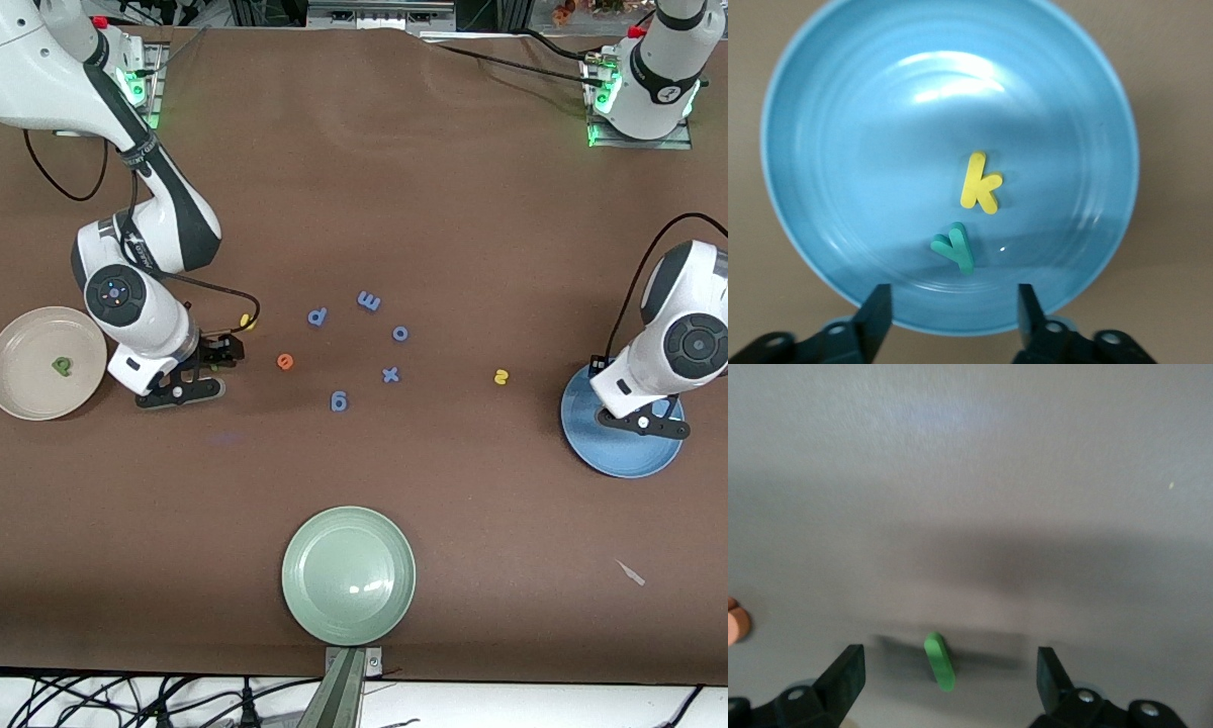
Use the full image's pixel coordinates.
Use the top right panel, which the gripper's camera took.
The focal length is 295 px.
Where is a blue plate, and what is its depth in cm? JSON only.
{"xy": [819, 136], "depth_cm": 16.6}
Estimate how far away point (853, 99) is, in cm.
16.1
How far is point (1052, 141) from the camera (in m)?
0.157
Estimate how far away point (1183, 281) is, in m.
0.185
